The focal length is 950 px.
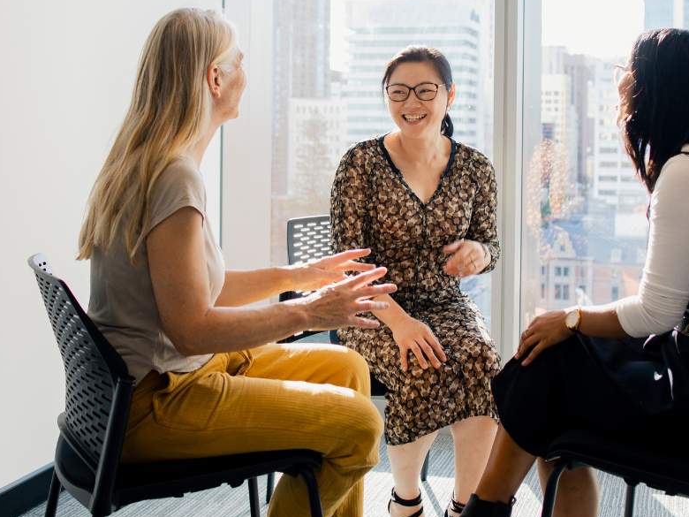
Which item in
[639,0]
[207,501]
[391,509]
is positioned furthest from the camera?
[639,0]

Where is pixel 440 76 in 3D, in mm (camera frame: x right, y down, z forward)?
(273, -519, 2726)

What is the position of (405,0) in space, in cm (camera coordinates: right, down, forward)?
(24, -102, 378)

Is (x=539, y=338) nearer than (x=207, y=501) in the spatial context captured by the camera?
Yes

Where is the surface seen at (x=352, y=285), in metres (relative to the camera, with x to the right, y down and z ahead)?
(0.02, 0.05, 1.78)

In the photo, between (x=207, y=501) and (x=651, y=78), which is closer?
(x=651, y=78)

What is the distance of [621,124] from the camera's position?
1982mm

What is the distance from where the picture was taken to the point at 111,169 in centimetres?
172

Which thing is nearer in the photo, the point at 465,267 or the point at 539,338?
the point at 539,338

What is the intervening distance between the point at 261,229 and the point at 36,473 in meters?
1.42

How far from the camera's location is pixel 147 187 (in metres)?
1.65

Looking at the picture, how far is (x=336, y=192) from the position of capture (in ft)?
8.95

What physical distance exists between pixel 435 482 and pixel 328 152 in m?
1.42

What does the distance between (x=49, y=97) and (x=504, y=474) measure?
1753 mm

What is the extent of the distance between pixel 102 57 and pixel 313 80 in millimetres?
1029

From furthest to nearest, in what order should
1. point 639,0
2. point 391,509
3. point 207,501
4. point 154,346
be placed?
point 639,0, point 207,501, point 391,509, point 154,346

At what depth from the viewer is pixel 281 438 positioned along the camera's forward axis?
1.71 m

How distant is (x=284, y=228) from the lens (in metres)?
3.97

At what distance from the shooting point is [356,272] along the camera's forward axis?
2.51 m

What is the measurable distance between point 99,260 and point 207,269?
21 centimetres

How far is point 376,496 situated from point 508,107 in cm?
155

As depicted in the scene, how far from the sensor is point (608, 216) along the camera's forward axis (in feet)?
11.9

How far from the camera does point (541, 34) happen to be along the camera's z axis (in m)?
3.66
